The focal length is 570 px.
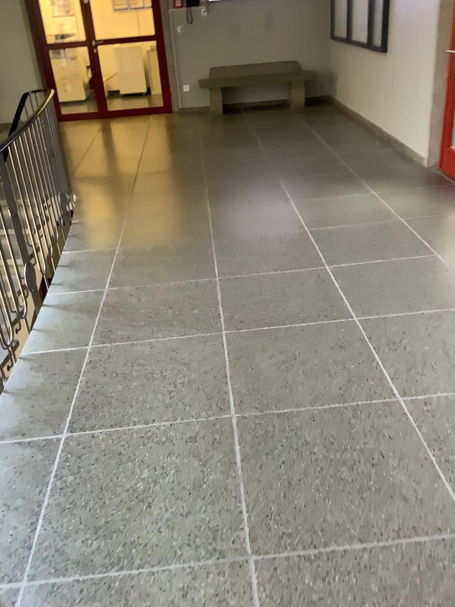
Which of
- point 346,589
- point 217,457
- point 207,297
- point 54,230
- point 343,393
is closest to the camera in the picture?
point 346,589

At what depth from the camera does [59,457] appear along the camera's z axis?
7.19ft

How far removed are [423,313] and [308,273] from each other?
79cm

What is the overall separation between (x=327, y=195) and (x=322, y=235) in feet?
2.89

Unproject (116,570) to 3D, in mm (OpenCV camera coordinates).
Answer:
(-337, 809, 1727)

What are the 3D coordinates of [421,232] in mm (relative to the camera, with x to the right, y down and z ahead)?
(1332, -483, 3894)

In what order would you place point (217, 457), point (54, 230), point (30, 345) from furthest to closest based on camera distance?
point (54, 230)
point (30, 345)
point (217, 457)

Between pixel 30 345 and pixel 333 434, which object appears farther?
pixel 30 345

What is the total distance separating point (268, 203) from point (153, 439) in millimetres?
2863

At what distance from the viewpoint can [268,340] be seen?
282 cm

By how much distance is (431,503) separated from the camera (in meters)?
1.85

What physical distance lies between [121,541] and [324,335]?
1437 millimetres

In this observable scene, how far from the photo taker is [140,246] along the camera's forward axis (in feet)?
13.5

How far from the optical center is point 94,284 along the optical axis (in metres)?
3.61

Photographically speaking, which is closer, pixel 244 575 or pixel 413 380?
pixel 244 575

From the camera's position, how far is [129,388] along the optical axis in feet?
8.43

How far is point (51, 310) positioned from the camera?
10.9ft

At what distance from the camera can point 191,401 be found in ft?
8.01

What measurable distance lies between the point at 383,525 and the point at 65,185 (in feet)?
10.7

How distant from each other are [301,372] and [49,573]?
51.4 inches

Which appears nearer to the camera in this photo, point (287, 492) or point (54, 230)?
point (287, 492)

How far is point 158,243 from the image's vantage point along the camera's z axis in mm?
4122

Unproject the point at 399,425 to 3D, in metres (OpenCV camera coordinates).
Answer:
(0.67, 0.47, 2.19)
